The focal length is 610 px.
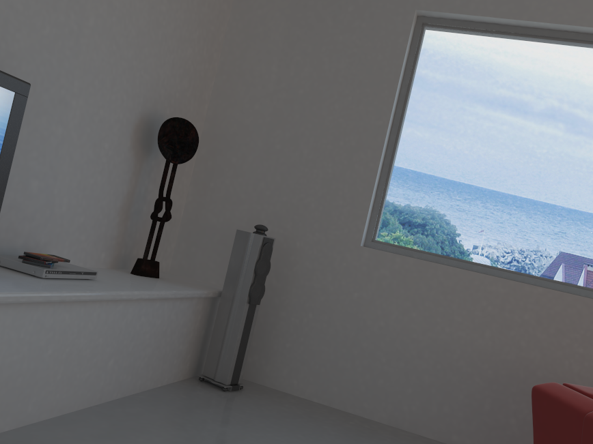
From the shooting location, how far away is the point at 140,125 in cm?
419

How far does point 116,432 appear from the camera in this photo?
2990mm

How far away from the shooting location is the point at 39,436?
2739mm

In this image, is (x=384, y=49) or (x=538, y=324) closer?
(x=538, y=324)

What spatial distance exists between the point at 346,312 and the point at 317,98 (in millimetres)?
1651

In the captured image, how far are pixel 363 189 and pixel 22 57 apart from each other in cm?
240

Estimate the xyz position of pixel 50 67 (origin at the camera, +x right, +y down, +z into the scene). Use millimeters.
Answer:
(-1330, -840, 3341)

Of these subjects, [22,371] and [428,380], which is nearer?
[22,371]

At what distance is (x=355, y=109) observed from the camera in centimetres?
458

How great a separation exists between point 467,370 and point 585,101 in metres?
2.04

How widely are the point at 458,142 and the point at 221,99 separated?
1.91m

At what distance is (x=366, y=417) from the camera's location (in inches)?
170

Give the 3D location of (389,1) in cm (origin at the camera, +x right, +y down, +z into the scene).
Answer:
(70, -166, 458)

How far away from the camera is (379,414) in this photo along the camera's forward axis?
4280mm

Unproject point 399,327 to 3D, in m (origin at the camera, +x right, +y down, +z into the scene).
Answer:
(0.74, 0.75, 4.30)

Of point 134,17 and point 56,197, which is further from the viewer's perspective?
point 134,17

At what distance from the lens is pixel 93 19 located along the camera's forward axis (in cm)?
357

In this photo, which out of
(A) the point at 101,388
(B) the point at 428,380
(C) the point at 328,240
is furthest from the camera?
(C) the point at 328,240

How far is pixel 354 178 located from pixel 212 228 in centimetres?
121

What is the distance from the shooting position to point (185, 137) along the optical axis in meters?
4.28

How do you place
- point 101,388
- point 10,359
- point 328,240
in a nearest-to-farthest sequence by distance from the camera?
point 10,359 < point 101,388 < point 328,240

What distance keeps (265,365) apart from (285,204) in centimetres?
124

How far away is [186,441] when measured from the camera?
3.08 meters
